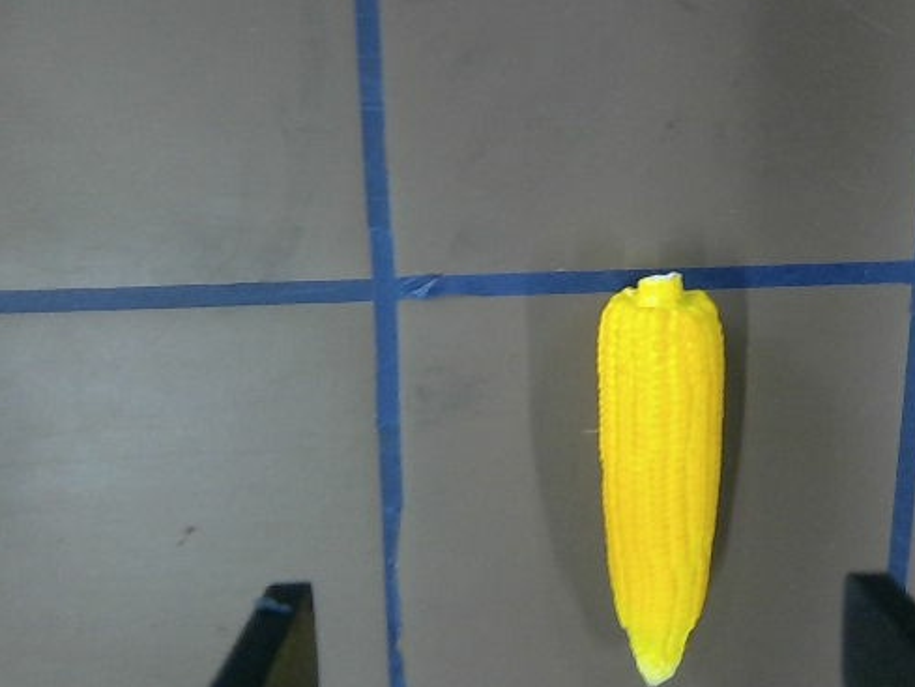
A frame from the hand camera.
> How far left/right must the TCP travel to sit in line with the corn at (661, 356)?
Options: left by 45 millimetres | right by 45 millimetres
right by 45 millimetres
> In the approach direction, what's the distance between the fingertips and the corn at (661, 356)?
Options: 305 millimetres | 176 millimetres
176 millimetres
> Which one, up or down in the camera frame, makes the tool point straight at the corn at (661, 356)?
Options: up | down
up
